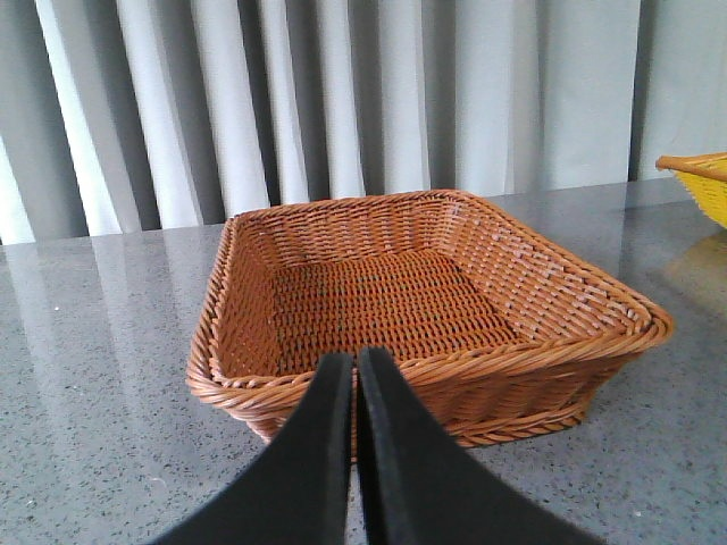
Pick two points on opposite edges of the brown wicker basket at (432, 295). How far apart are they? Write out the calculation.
True size ~ 25.1 cm
Edge pixels: (202, 311), (672, 324)
Size in the image = sqrt((672 - 202)**2 + (324 - 311)**2) = 470 px
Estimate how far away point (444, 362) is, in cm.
24.8
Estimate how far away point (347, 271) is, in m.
0.520
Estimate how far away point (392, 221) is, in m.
0.561
